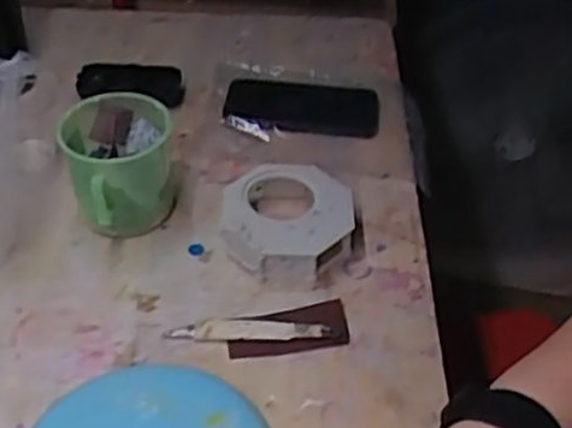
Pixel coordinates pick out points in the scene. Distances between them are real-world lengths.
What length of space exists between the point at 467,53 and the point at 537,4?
206mm

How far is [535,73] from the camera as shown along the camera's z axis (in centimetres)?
175.7

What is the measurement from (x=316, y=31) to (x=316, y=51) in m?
0.066

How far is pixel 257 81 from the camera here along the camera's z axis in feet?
3.137

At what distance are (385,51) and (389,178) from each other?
26.8 centimetres

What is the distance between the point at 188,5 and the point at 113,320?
2.026 ft

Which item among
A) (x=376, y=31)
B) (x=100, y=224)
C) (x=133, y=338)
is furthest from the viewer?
(x=376, y=31)

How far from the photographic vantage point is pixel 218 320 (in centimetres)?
67.0

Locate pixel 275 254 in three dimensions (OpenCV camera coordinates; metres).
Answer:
(-0.010, 0.035, 0.695)

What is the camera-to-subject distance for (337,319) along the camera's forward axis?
26.42 inches

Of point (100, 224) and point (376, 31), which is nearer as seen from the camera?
point (100, 224)

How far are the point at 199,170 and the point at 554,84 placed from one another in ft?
3.826

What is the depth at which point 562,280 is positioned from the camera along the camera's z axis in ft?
6.247

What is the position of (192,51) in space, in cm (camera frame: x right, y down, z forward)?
(-12.0, -20.9, 101.1)

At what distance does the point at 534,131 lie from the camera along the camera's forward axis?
1.742m

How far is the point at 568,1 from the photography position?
179.9cm

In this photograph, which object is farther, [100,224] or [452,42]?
[452,42]

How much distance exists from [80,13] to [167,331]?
58.7 cm

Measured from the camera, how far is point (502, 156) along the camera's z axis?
1732 millimetres

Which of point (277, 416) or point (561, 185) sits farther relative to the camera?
point (561, 185)

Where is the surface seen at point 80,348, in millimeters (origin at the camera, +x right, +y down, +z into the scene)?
(-169, 110, 645)

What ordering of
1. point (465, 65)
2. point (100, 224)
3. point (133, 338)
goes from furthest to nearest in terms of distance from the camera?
1. point (465, 65)
2. point (100, 224)
3. point (133, 338)

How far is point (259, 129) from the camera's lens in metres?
0.879
